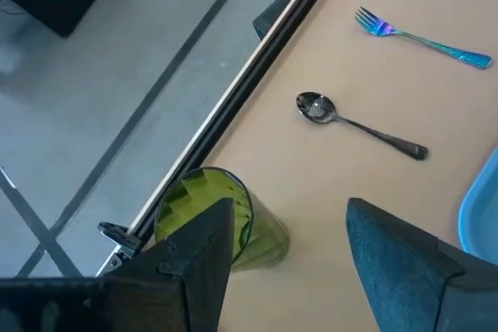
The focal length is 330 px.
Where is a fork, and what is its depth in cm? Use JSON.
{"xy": [380, 28], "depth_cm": 44.5}
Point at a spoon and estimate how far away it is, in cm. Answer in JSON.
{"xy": [315, 105], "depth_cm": 42.1}
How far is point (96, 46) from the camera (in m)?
2.311
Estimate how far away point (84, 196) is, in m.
1.832
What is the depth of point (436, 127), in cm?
37.7
